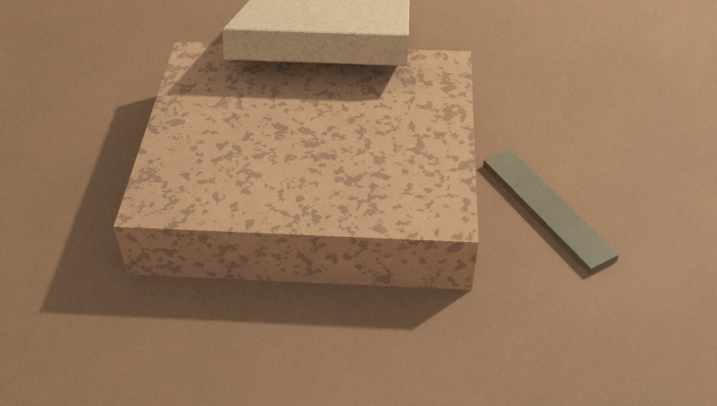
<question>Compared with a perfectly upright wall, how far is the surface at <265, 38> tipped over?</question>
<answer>23°</answer>
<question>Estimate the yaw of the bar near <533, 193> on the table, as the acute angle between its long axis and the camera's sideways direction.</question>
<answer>60°</answer>
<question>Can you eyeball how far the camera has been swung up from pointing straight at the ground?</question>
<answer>44°</answer>
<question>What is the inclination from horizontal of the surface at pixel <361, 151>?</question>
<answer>0°</answer>
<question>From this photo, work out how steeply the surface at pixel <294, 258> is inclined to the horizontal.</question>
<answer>90°</answer>
